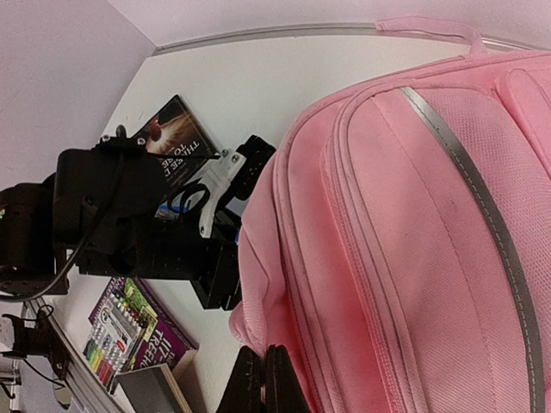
Which sideways direction, left or right, would not bring the gripper nearer to the dark book near <151, 391> as the camera sees it? Answer: right
Hit the dark book near <151, 391> from its left side, as seen in the image: would it move toward the picture's middle? Answer: yes
Scanning this image left to right, as in English, would you reach the bag near <394, 240> after or before the centre? Answer: after
